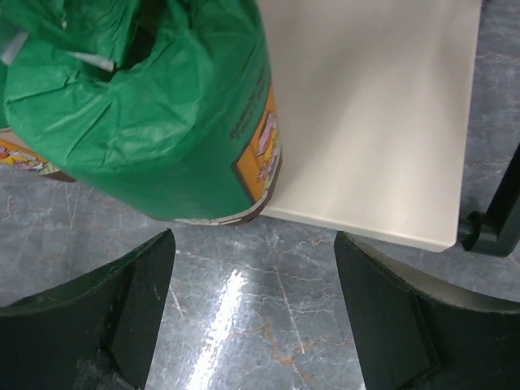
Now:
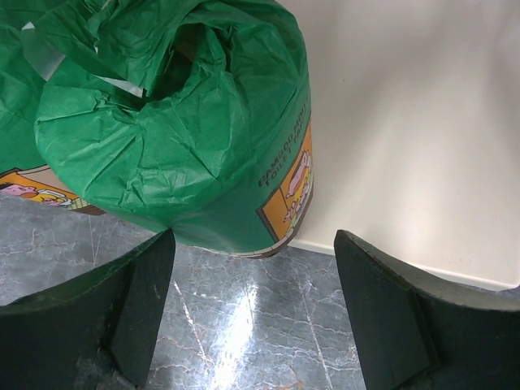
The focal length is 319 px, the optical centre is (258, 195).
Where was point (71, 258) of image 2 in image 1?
[48, 223]
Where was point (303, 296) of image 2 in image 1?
[270, 248]
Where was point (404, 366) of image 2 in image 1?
on the gripper
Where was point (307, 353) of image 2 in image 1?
[274, 299]
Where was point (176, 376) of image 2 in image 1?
hidden
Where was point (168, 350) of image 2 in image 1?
hidden
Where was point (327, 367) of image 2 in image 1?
[292, 311]
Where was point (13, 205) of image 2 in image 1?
out of view
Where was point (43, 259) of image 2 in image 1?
[19, 225]
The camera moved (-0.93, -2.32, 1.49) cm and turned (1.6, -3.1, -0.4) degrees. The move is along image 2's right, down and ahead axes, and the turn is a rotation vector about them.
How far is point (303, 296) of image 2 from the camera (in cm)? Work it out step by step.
Same point in image 1: (270, 248)
Lens distortion: small
With the camera's turn undone = (270, 248) rotated by (-1.6, 3.1, 0.4) degrees = (287, 258)
Shift in y = 258 - 296 = -38 px
Pixels from centre = 258 - 195 = 63 px
Depth = (focal length * move down - pixels from centre * move ahead) / shift = (319 * (-2.32) - 63 * 1.49) / (-38) = (-740.08 - 93.87) / (-38) = -833.95 / (-38) = 21.9 cm
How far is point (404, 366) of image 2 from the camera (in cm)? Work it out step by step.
Same point in image 1: it moves with the camera, so can't triangulate
Estimated depth: about 8.3 cm
